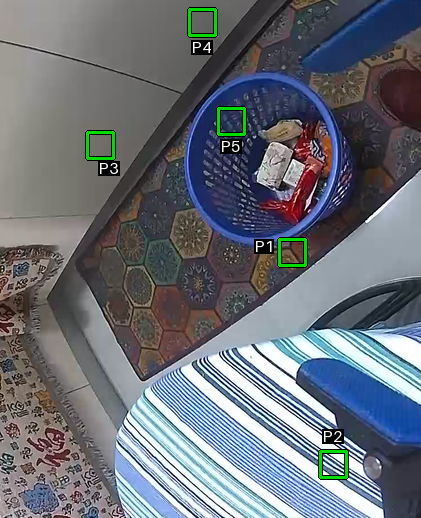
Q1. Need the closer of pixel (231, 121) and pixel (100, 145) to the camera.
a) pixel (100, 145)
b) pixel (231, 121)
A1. b

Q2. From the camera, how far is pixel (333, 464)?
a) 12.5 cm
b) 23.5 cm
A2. b

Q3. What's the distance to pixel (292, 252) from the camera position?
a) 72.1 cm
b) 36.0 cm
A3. a

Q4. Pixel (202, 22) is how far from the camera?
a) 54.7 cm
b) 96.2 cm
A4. a

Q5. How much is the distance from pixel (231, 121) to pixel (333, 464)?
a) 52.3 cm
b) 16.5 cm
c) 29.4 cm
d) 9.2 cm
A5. a

